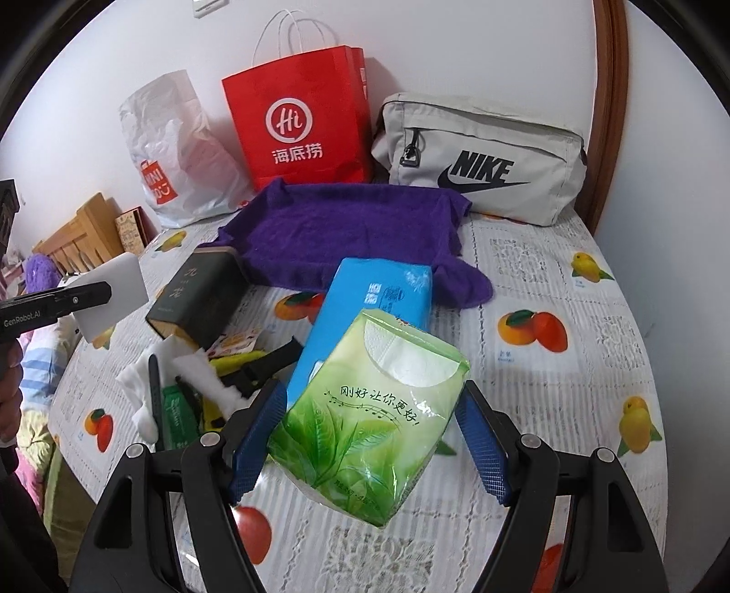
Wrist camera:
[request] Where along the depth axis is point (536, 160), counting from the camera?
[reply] 32.5 centimeters.
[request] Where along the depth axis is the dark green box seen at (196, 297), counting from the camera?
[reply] 25.4 centimeters.
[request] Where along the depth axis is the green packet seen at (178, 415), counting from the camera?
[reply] 20.7 centimeters.
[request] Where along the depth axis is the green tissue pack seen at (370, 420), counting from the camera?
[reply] 9.4 centimeters.
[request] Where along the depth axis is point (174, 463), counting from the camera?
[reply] 6.1 centimeters.
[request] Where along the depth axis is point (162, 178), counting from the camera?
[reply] 37.4 centimeters.
